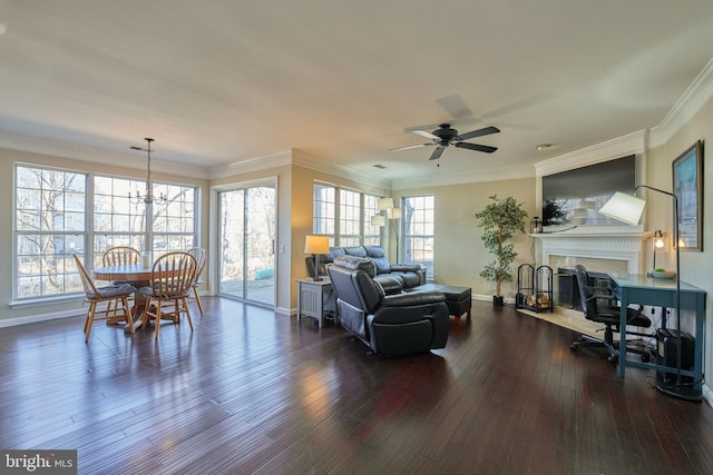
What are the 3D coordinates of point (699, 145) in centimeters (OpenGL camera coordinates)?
(298, 80, -278)

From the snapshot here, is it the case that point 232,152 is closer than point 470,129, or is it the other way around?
point 470,129

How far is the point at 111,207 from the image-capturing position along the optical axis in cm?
534

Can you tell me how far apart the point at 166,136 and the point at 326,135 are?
2165mm

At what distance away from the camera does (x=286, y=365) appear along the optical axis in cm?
314

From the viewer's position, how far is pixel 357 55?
91.9 inches

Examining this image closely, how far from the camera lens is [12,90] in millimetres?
2953

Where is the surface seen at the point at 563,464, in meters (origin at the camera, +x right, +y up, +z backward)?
(1.17, -1.28, -1.80)

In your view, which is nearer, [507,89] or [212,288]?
[507,89]

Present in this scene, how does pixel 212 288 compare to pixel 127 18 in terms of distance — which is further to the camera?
pixel 212 288

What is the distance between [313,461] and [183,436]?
2.87 ft

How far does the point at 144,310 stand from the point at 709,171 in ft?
20.5

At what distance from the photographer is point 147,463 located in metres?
1.78

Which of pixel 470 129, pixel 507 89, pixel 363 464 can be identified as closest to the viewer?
pixel 363 464

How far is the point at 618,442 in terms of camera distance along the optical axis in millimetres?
2008

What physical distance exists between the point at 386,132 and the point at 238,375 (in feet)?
10.5

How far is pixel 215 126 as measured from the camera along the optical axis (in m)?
3.90

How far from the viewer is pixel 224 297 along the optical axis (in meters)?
6.31

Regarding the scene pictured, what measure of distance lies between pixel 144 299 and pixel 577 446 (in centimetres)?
505

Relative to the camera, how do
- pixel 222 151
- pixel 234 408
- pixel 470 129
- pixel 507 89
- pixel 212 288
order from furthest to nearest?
pixel 212 288 > pixel 222 151 > pixel 470 129 > pixel 507 89 > pixel 234 408

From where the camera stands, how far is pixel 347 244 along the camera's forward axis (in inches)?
265

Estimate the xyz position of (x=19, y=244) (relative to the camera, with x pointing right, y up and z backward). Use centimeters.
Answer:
(-474, -9, -450)

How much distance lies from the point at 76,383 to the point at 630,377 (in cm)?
491
